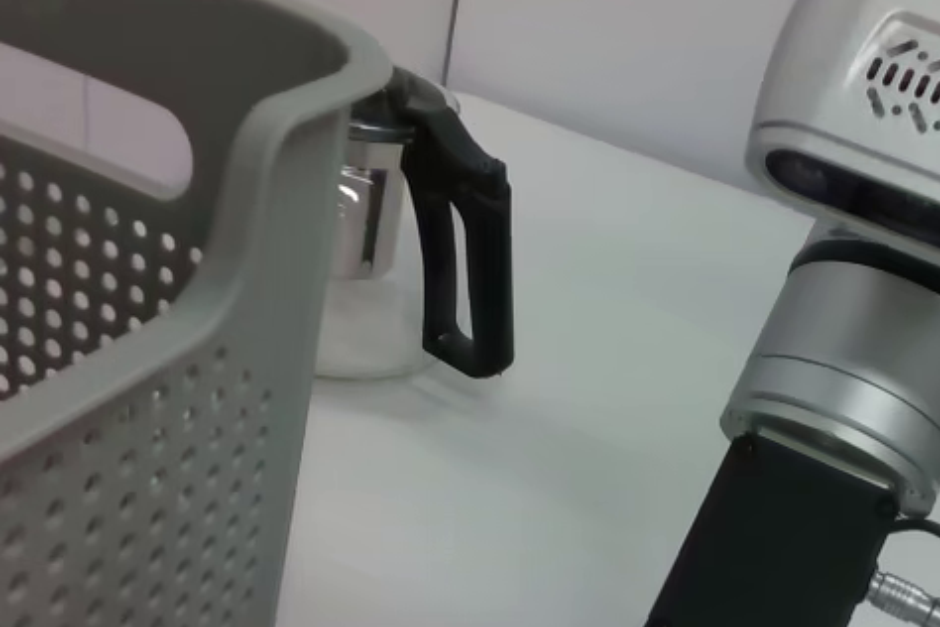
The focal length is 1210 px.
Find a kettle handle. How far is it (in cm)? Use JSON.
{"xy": [447, 169], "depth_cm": 47.6}
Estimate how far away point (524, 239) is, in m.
0.706
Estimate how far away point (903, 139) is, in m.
0.211
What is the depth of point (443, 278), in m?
0.509
